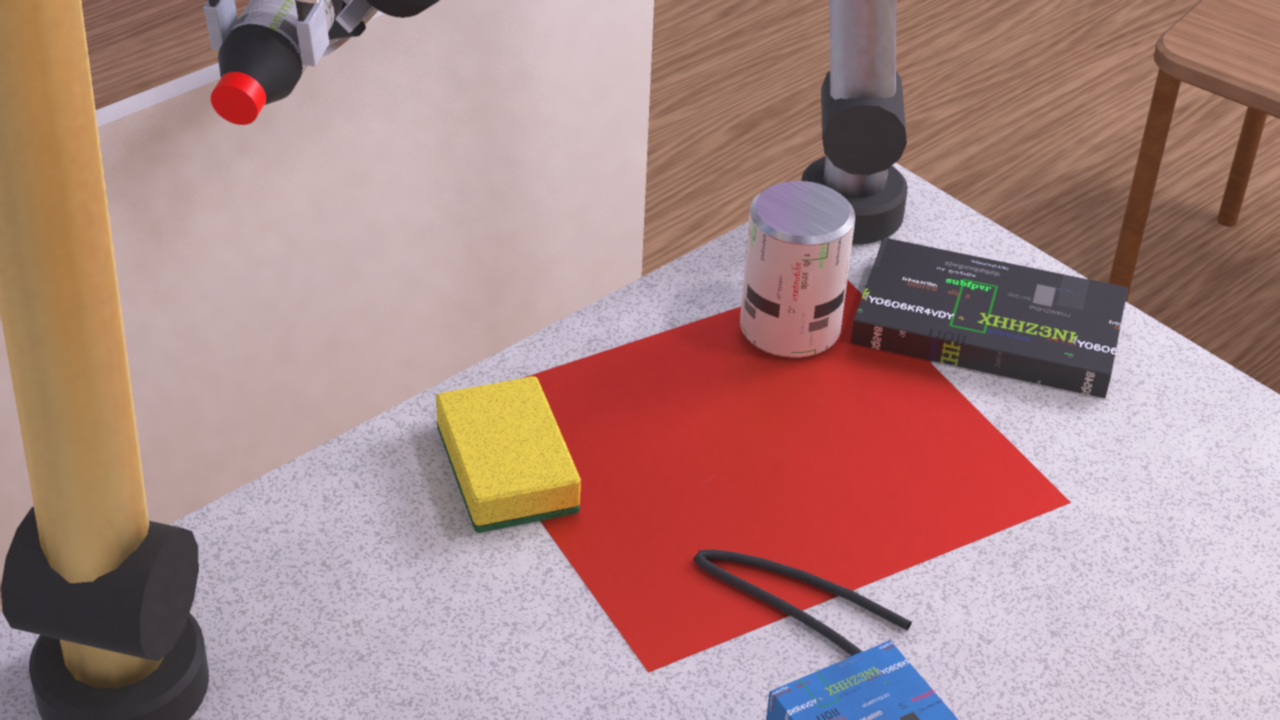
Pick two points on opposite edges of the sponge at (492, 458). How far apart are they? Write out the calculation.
Real size ≈ 7.6 cm
Edge pixels: (454, 472), (560, 434)
Apparent size = √((560 − 454)² + (472 − 434)²) = 113 px
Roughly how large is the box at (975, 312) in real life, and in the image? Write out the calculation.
Real size ≈ 18.6 cm
Edge pixels: (865, 288), (1117, 343)
Apparent size = √((1117 − 865)² + (343 − 288)²) = 258 px
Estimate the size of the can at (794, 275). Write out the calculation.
Real size ≈ 12.6 cm
Edge pixels: (784, 356), (806, 182)
Apparent size = √((806 − 784)² + (356 − 182)²) = 175 px
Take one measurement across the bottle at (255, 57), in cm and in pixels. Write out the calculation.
Real size ≈ 4.9 cm
Edge pixels: (226, 39), (296, 83)
Apparent size = √((296 − 226)² + (83 − 39)²) = 83 px
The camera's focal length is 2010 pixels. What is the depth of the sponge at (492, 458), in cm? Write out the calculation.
Distance = focal length × real size ÷ apparent size = 2010 × 7.6 ÷ 113 = 135.2 cm
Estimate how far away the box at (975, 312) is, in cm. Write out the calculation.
Distance = focal length × real size ÷ apparent size = 2010 × 18.6 ÷ 258 = 144.9 cm
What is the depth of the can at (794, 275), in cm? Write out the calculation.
Distance = focal length × real size ÷ apparent size = 2010 × 12.6 ÷ 175 = 144.7 cm
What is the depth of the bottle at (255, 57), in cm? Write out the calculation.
Distance = focal length × real size ÷ apparent size = 2010 × 4.9 ÷ 83 = 118.7 cm
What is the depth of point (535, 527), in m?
1.314
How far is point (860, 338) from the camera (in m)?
1.462
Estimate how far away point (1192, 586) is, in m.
1.294
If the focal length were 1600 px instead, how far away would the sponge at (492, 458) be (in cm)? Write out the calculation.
Distance = focal length × real size ÷ apparent size = 1600 × 7.6 ÷ 113 = 107.6 cm
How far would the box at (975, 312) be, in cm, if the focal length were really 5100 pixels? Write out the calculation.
Distance = focal length × real size ÷ apparent size = 5100 × 18.6 ÷ 258 = 367.7 cm
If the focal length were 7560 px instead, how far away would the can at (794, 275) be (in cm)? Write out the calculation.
Distance = focal length × real size ÷ apparent size = 7560 × 12.6 ÷ 175 = 544.3 cm
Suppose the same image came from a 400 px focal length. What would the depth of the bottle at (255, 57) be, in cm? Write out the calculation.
Distance = focal length × real size ÷ apparent size = 400 × 4.9 ÷ 83 = 23.6 cm
